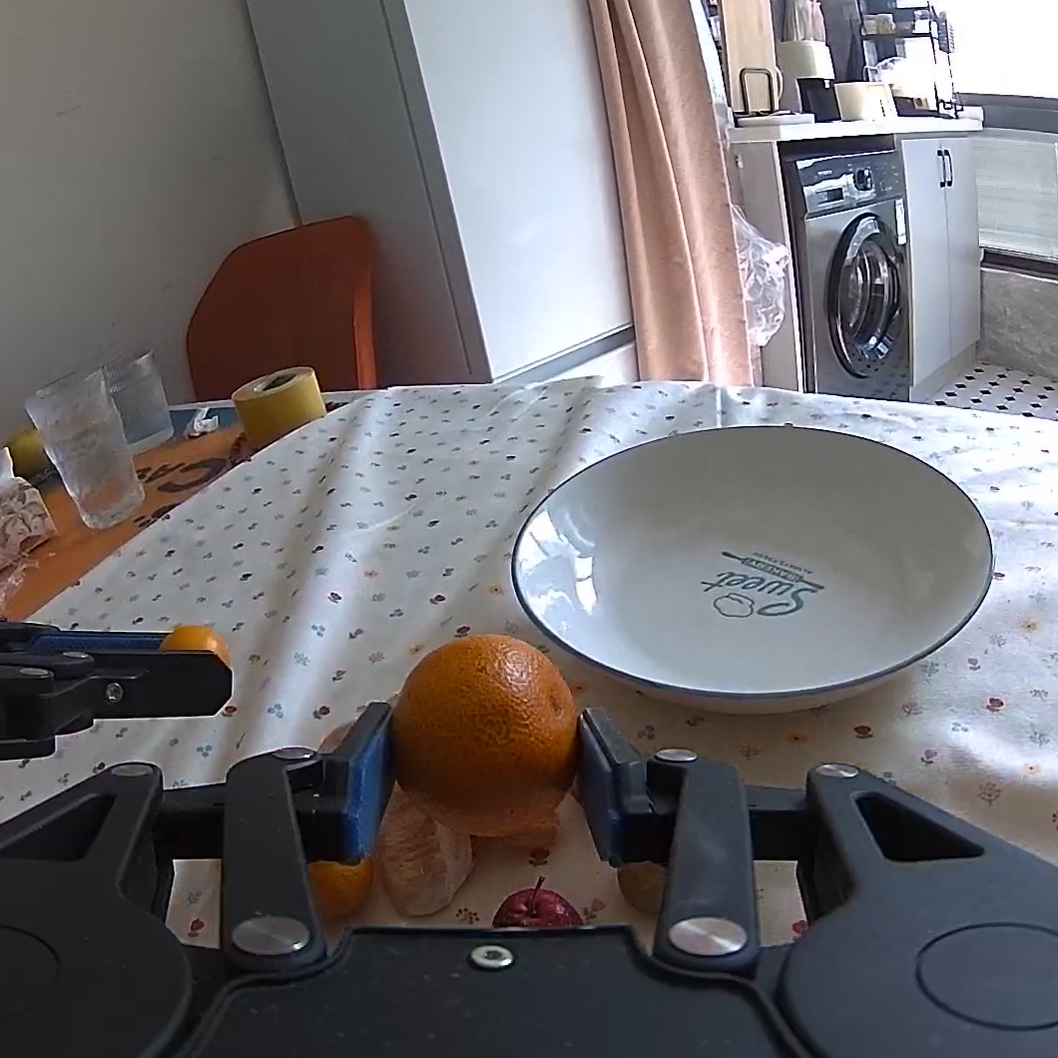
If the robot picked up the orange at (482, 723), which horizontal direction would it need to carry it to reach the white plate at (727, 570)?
right
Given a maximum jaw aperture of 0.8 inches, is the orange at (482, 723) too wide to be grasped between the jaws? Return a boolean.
True
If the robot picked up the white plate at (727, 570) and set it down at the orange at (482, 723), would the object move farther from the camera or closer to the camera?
closer
